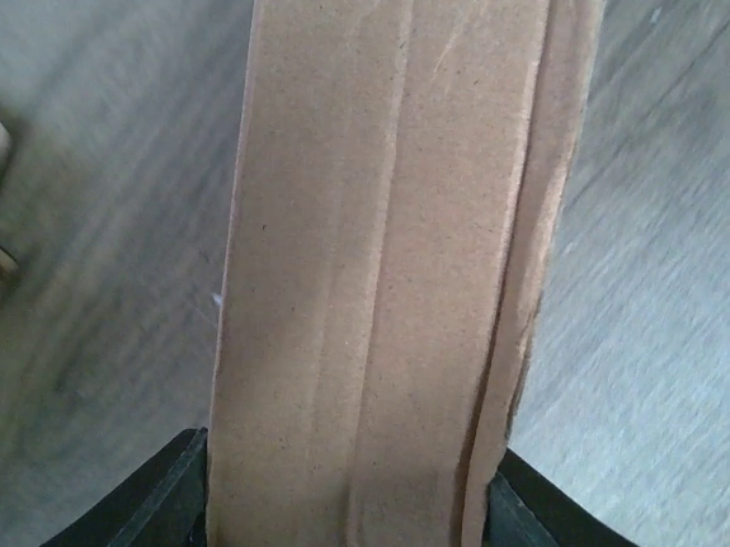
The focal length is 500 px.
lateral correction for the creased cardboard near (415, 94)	Right.
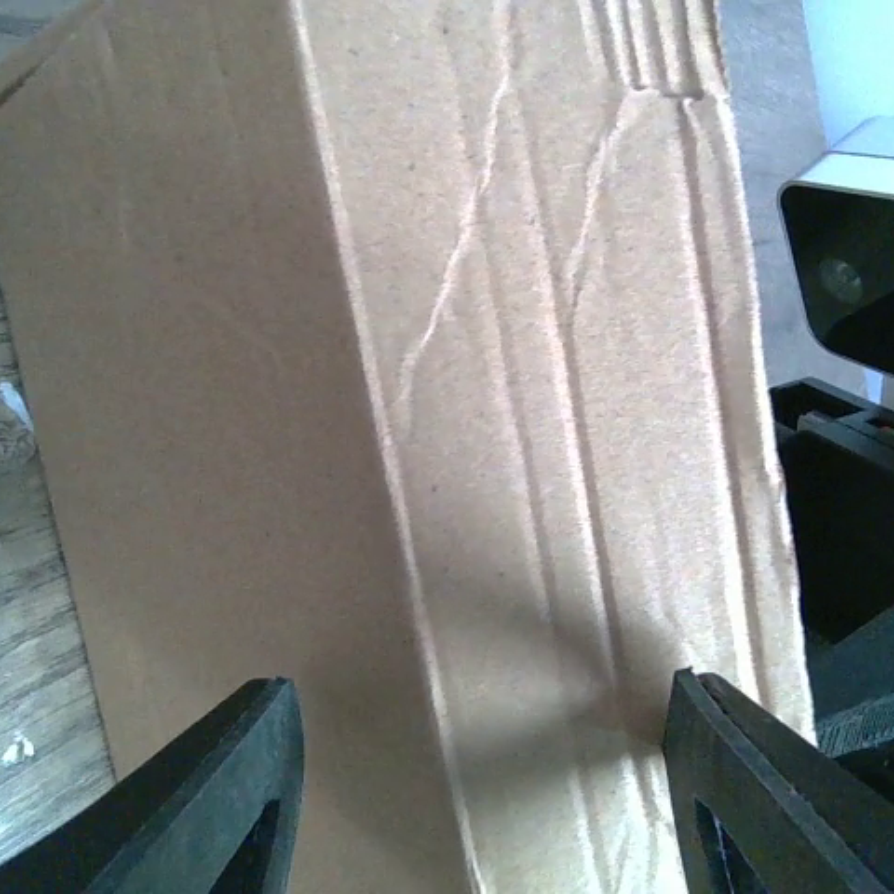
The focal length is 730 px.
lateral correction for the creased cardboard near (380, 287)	Left.
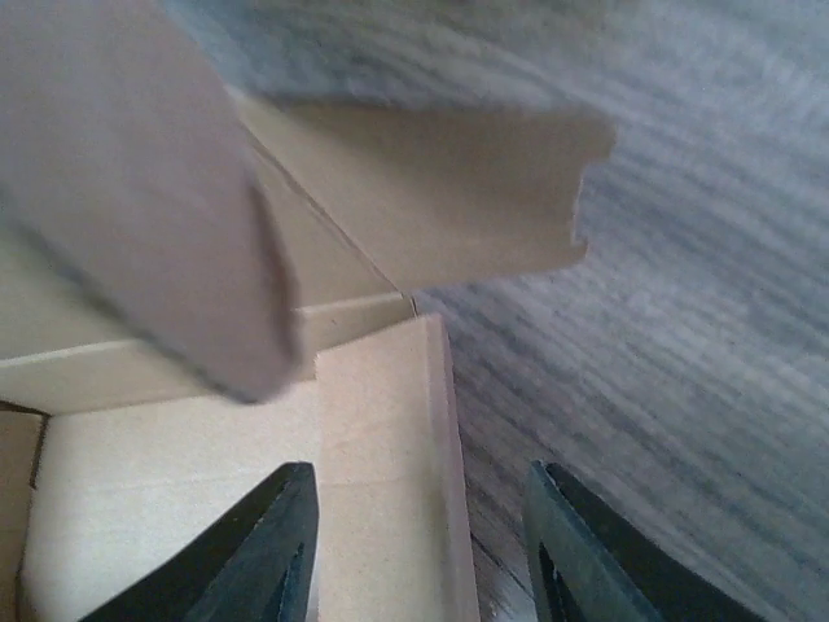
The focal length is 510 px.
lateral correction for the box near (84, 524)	Left.
